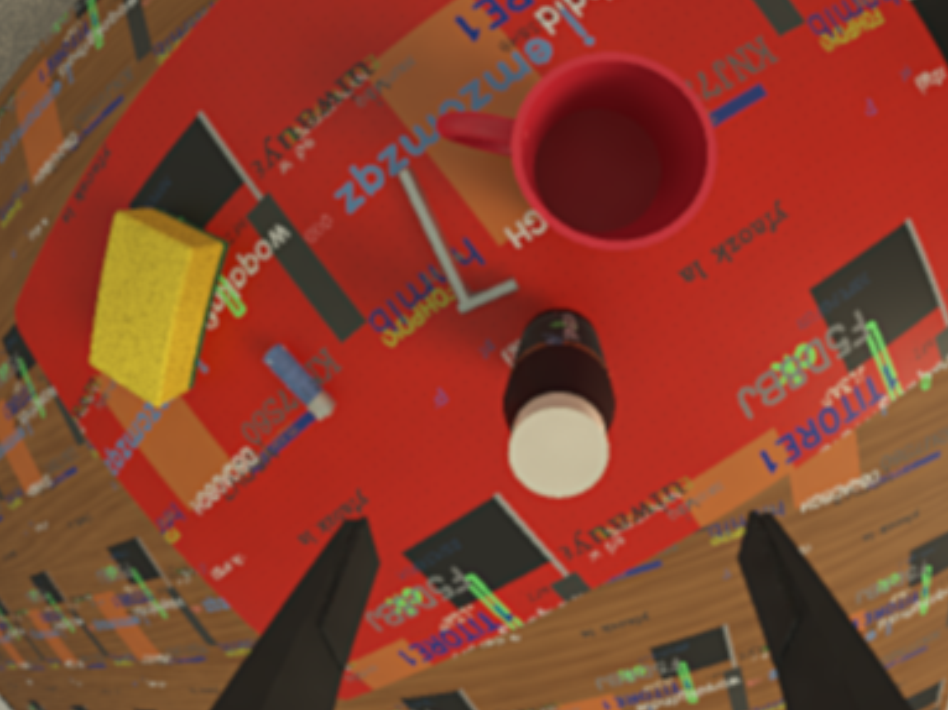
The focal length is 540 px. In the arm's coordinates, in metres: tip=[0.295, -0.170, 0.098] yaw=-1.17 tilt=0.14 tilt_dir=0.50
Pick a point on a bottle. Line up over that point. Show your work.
Bottle: at (558, 421)
Where the gripper would land: (559, 450)
Gap right in the image: about 0.000 m
Gap up in the image: about 0.010 m
Image right, in the arm's axes = (cos(yaw), sin(yaw)) = (cos(-1.17), sin(-1.17)) = (0.390, -0.921)
Image up, in the arm's axes = (-sin(yaw), cos(yaw)) = (0.921, 0.390)
Move = gap right * image right + gap up * image up = 0.000 * (0.390, -0.921) + 0.010 * (0.921, 0.390) = (0.009, 0.004) m
Goal = tip + move = (0.295, -0.170) + (0.009, 0.004) = (0.304, -0.166) m
Length of the move = sqrt(0.009^2 + 0.004^2) = 0.010 m
Lined up already (within 0.02 m)? 0.010 < 0.02, so yes
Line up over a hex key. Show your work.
Hex key: at (446, 253)
Where the gripper would land: (559, 450)
Gap right in the image: about -0.056 m
Gap up in the image: about 0.052 m
Image right, in the arm's axes = (cos(yaw), sin(yaw)) = (cos(-1.17), sin(-1.17)) = (0.390, -0.921)
Image up, in the arm's axes = (-sin(yaw), cos(yaw)) = (0.921, 0.390)
Move = gap right * image right + gap up * image up = -0.056 * (0.390, -0.921) + 0.052 * (0.921, 0.390) = (0.026, 0.072) m
Goal = tip + move = (0.295, -0.170) + (0.026, 0.072) = (0.321, -0.098) m
Length of the move = sqrt(0.026^2 + 0.072^2) = 0.077 m
Lined up already (within 0.02 m)? 0.077 >= 0.02, so no
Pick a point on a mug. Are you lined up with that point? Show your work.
Mug: at (602, 149)
Where the gripper would land: (559, 450)
Gap right in the image: about 0.024 m
Gap up in the image: about 0.103 m
Image right, in the arm's axes = (cos(yaw), sin(yaw)) = (cos(-1.17), sin(-1.17)) = (0.390, -0.921)
Image up, in the arm's axes = (-sin(yaw), cos(yaw)) = (0.921, 0.390)
Move = gap right * image right + gap up * image up = 0.024 * (0.390, -0.921) + 0.103 * (0.921, 0.390) = (0.104, 0.018) m
Goal = tip + move = (0.295, -0.170) + (0.104, 0.018) = (0.399, -0.152) m
Length of the move = sqrt(0.104^2 + 0.018^2) = 0.106 m
Lined up (within 0.02 m)? 0.106 >= 0.02, so no
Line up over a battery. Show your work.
Battery: at (300, 382)
Where the gripper would land: (559, 450)
Gap right in the image: about -0.148 m
Gap up in the image: about -0.013 m, after correcting for the viewing angle (in raw pixels, the point is above the landing spot)
Image right, in the arm's axes = (cos(yaw), sin(yaw)) = (cos(-1.17), sin(-1.17)) = (0.390, -0.921)
Image up, in the arm's axes = (-sin(yaw), cos(yaw)) = (0.921, 0.390)
Move = gap right * image right + gap up * image up = -0.148 * (0.390, -0.921) + (-0.013) * (0.921, 0.390) = (-0.070, 0.131) m
Goal = tip + move = (0.295, -0.170) + (-0.070, 0.131) = (0.225, -0.039) m
Length of the move = sqrt((-0.070)^2 + 0.131^2) = 0.149 m
Lined up already (within 0.02 m)? 0.149 >= 0.02, so no
